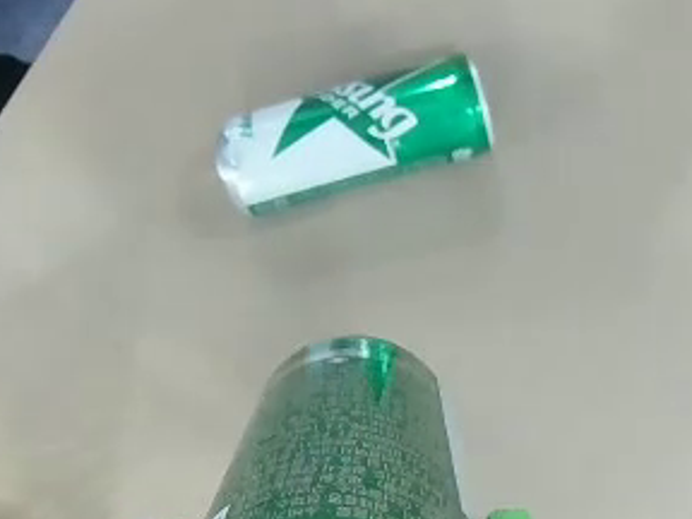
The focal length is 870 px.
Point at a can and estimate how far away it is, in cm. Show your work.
Position in the image: (412, 118)
Opposite edges: (220, 170), (484, 99)
Size in the image = √((484 - 220)² + (170 - 99)²) = 273 px
Physical size ≈ 13.3 cm
Distance from the camera = focal length · physical size / size in the image = 870 · 13.3 / 273 = 42.4 cm
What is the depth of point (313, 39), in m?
0.46
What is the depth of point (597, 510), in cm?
43.1
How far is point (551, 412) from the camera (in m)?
0.44
